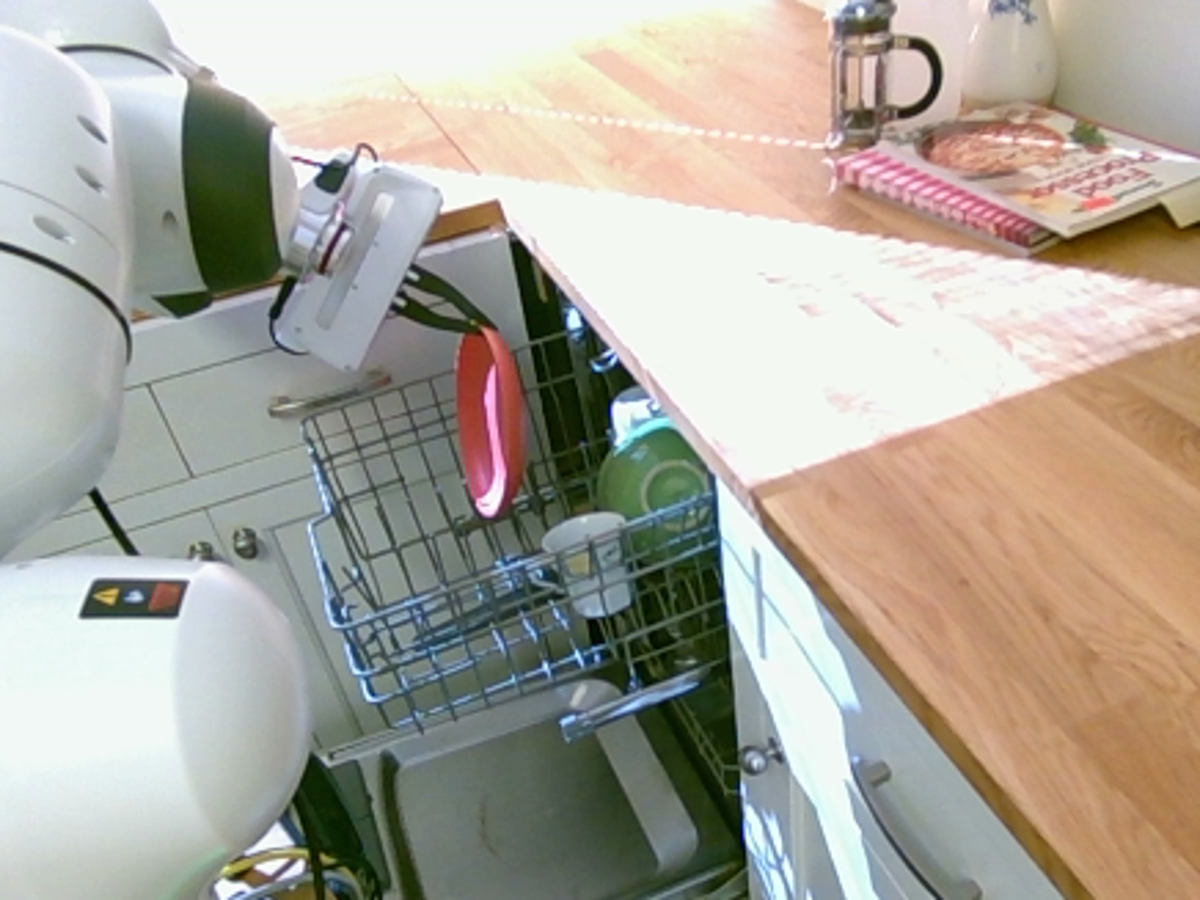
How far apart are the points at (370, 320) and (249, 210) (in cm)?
14.9
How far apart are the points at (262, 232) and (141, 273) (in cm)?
17.9
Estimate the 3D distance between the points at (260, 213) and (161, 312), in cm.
13.8
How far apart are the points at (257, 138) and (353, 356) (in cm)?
20.8
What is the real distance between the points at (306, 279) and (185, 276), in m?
0.139
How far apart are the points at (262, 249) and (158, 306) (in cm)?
13.4
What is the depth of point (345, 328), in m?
1.019
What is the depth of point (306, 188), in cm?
97.6
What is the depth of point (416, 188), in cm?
101.0
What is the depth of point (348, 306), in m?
1.016
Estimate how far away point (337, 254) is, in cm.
100.7
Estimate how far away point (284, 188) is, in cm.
97.3
